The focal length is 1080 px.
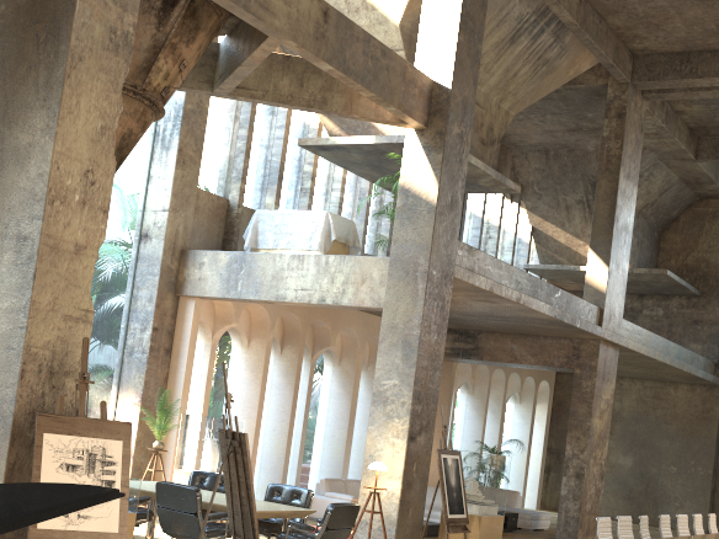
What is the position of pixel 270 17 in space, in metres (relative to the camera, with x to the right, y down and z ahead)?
(-0.92, -2.60, 11.49)

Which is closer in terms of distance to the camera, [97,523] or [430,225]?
[97,523]

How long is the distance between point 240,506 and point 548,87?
529 inches

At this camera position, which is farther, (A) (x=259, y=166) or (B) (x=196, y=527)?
(A) (x=259, y=166)

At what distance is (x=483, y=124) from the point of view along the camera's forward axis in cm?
1943

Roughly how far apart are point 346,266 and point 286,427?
188 inches

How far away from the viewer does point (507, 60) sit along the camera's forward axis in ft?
63.0

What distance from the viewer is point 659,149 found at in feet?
82.1

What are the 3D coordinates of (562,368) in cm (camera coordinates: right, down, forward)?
(391, 191, 2072)

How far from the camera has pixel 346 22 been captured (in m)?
12.7

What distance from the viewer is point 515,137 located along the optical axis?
25619 millimetres

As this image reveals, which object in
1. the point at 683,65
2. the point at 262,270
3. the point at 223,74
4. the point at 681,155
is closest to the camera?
the point at 223,74

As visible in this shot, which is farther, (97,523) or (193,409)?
(193,409)

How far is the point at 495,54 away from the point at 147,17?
889 cm

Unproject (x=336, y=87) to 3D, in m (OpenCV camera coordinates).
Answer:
(-0.29, -2.35, 14.31)

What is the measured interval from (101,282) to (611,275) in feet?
137

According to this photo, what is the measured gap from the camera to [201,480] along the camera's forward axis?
13367 millimetres

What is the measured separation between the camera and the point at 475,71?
49.0 ft

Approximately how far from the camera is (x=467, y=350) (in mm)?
21628

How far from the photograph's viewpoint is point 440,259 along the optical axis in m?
14.3

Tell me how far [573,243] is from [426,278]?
14.5m

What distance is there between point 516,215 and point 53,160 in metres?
20.2

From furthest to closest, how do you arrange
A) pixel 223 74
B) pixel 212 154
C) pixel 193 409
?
pixel 193 409 > pixel 212 154 > pixel 223 74
